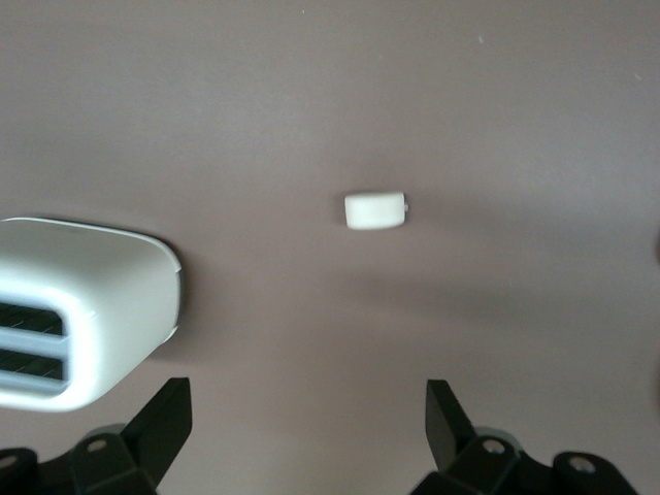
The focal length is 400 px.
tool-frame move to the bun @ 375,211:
Right by 53 millimeters, up by 81 millimeters and forward by 251 millimeters
